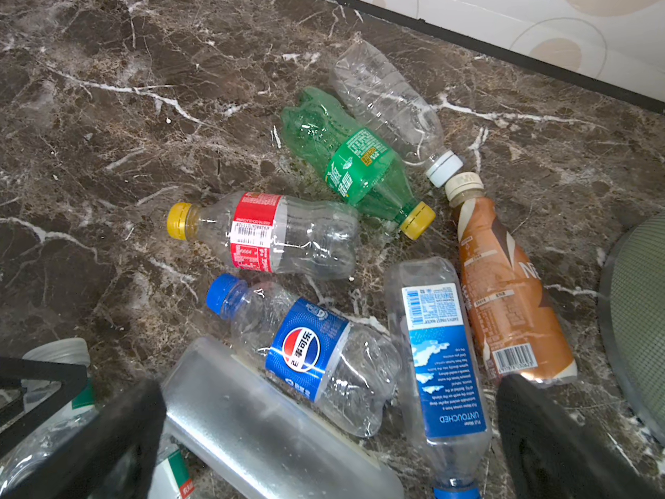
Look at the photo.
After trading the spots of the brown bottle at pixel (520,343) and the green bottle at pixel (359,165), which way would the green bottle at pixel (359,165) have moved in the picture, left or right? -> Right.
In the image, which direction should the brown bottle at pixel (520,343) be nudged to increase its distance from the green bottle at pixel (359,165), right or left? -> Right.
